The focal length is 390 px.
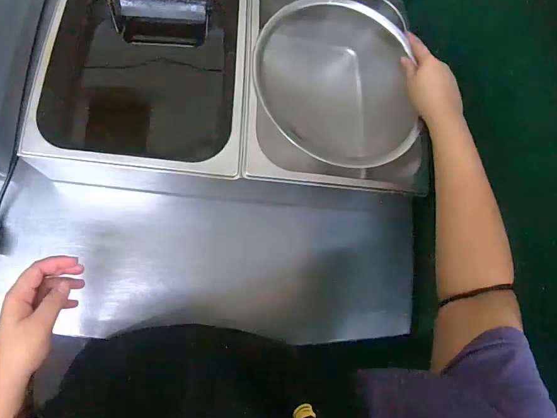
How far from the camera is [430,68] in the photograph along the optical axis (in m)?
0.466

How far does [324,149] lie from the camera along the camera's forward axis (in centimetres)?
61.0

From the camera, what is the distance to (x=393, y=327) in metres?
0.658

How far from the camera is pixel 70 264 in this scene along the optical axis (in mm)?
348

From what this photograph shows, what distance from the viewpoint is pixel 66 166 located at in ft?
1.652

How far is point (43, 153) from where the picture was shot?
383 millimetres

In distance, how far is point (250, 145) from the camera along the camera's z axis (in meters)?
0.449

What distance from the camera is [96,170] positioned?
523 mm
